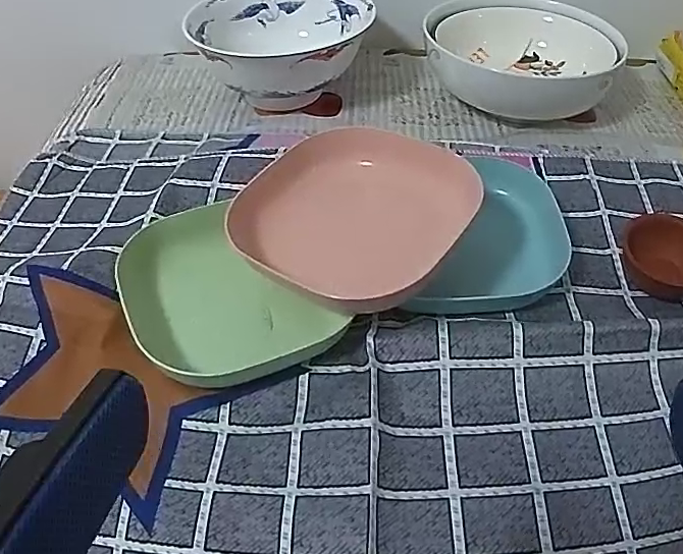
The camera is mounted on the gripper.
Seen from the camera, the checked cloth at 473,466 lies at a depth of 314 millimeters.
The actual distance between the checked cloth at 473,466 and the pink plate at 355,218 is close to 175 millimeters.
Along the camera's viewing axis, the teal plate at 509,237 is 431 millimeters out.
